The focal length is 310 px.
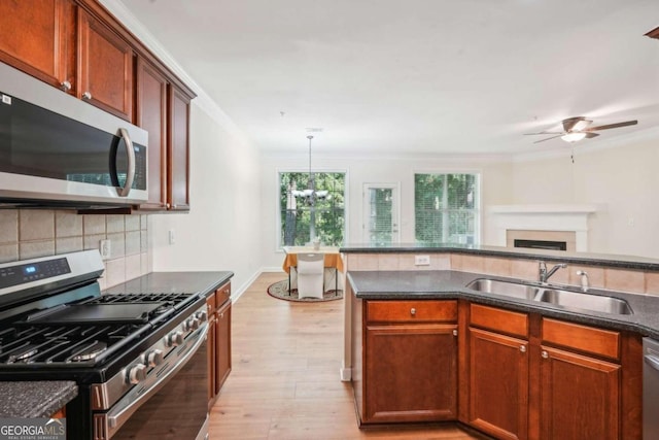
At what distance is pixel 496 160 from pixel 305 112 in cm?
507

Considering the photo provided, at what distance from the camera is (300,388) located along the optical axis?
242 cm

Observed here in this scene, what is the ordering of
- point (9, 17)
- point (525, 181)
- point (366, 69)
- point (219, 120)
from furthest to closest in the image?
point (525, 181) → point (219, 120) → point (366, 69) → point (9, 17)

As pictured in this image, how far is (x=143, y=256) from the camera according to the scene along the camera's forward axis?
2.30 metres

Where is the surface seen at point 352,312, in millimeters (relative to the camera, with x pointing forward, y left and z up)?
(2385, -178, -711)

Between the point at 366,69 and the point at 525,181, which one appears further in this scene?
the point at 525,181

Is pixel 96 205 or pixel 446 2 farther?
pixel 446 2

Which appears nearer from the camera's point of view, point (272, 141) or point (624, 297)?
point (624, 297)

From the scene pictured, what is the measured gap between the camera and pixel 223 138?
4.22 metres

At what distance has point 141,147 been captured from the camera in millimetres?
1617

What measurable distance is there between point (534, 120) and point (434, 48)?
2822 mm

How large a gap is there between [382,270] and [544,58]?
226 centimetres

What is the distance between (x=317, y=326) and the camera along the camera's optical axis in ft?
12.2

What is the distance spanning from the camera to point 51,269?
4.77 feet

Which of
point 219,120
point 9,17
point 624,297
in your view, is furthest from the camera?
point 219,120

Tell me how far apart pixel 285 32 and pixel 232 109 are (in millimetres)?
1946

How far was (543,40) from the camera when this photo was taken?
7.68 feet

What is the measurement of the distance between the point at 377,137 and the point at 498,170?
3.43 meters

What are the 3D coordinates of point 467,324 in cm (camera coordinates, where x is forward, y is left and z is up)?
(186, -83, -62)

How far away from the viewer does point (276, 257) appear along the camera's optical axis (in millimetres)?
6930

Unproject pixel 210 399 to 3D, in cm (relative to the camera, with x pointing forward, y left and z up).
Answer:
(204, 78, -117)

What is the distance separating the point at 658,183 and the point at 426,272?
4.90m

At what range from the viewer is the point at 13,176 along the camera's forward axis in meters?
0.94
